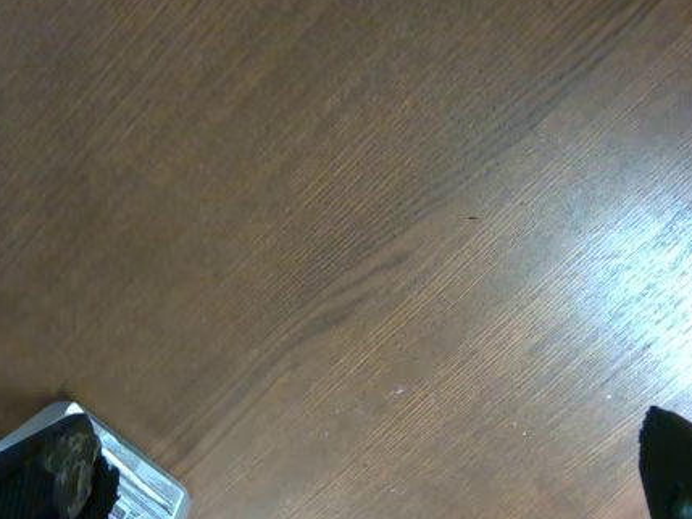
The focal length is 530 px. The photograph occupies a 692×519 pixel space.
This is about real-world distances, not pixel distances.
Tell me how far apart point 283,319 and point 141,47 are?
179 mm

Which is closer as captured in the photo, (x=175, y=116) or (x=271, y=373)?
(x=175, y=116)

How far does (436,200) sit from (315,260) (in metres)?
0.081

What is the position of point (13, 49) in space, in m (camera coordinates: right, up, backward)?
(-0.189, 0.120, -0.295)

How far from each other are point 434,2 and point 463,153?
0.283 feet

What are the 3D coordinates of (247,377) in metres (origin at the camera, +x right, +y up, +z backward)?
(-0.062, -0.075, -0.334)

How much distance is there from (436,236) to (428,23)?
0.122 meters

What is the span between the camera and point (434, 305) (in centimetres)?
32.5

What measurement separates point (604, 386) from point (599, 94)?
182 millimetres

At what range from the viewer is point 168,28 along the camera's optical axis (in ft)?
0.962

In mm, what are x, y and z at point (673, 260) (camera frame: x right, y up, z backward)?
(202, -1, -319)

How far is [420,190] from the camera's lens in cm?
31.1

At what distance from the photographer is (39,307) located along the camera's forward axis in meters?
0.324

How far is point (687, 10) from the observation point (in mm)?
292

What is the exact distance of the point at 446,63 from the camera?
29.7 cm

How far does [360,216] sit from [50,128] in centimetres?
18.8

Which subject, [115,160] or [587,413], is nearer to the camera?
[115,160]

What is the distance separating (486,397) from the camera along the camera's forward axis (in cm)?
33.7

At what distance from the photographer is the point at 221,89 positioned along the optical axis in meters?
0.300

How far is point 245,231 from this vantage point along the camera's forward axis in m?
0.315
